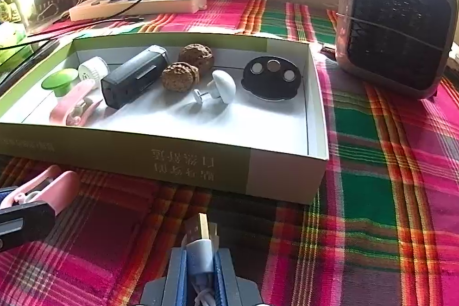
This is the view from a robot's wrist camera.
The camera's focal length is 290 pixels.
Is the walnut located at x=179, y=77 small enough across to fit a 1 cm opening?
nope
